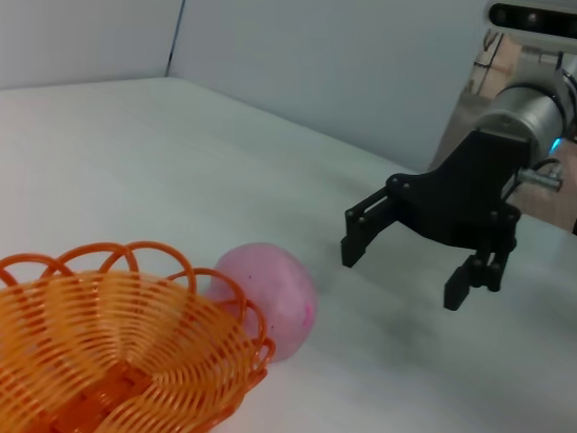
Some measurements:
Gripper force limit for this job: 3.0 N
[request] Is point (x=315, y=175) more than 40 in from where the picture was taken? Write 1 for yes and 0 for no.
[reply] 0
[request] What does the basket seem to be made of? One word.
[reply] plastic
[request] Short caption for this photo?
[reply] Robot gripper near a pink ball and orange basket
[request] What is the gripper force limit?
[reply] 3.0 N
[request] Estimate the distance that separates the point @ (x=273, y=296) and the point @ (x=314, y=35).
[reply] 21.1 in.
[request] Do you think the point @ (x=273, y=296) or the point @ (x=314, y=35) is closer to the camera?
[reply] The point @ (x=273, y=296).
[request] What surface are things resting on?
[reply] a plain white tabletop
